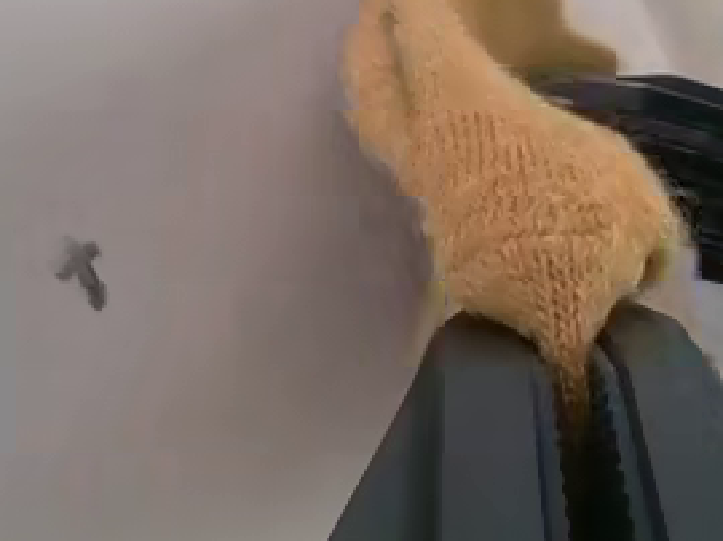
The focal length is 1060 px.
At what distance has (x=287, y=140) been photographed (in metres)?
0.17

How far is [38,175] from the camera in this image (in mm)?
132

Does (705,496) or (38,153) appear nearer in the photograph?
(705,496)

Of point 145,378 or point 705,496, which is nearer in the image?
point 705,496

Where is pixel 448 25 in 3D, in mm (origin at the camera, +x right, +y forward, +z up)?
(11, 126, 30)

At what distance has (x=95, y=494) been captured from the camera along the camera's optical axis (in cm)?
12.4

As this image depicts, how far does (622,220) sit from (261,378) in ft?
0.24

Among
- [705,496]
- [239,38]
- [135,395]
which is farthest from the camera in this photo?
[239,38]

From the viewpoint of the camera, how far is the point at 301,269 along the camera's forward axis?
163 mm

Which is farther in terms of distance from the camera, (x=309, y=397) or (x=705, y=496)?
(x=309, y=397)

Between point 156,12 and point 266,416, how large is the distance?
61 millimetres

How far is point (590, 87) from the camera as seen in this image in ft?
0.74

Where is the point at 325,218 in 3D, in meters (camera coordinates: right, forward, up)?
(-0.005, 0.171, 0.008)

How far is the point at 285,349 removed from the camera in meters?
0.15

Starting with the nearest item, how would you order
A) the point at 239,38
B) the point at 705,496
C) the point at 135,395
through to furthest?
the point at 705,496 → the point at 135,395 → the point at 239,38

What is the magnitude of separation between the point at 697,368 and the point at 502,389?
0.59 inches

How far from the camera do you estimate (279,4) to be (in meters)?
0.18

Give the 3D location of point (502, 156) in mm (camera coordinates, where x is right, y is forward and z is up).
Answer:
(13, 93, 10)

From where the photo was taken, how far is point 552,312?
0.08 meters

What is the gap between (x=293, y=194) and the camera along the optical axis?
0.549ft

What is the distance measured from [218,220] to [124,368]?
2.9cm

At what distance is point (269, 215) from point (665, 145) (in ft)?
0.35
